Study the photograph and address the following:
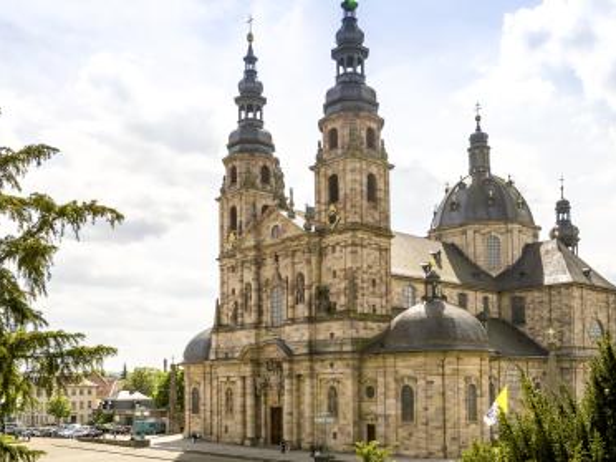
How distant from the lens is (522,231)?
64857mm

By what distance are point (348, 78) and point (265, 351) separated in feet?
58.4

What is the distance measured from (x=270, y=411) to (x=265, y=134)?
63.0ft

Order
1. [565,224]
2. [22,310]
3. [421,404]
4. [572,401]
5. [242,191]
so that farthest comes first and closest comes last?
[565,224] > [242,191] > [421,404] > [22,310] > [572,401]

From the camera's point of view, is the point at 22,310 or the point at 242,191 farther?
the point at 242,191

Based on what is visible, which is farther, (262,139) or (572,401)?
(262,139)

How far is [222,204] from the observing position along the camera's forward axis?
61.7 m

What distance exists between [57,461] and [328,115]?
25670 mm

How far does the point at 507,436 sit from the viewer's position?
1181 centimetres

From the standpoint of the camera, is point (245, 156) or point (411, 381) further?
point (245, 156)

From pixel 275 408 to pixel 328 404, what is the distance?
4740 millimetres

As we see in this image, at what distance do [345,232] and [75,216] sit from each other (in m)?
36.7

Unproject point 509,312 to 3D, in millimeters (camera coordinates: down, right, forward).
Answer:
(5750, 14268, 61419)

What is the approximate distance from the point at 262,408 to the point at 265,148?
59.0 ft

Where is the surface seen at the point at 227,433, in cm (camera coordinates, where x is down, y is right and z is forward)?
(1335, -530, 5760)

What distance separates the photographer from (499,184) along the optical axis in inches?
2599

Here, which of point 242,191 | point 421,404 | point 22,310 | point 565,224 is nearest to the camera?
point 22,310

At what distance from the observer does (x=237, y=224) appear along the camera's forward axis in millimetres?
60343

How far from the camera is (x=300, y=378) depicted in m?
52.8

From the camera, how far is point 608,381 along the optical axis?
11.4 metres

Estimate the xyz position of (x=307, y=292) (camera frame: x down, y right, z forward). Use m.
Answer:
(3.71, -0.04, 52.73)

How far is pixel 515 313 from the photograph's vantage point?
2404 inches

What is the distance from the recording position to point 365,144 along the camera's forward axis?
174 ft
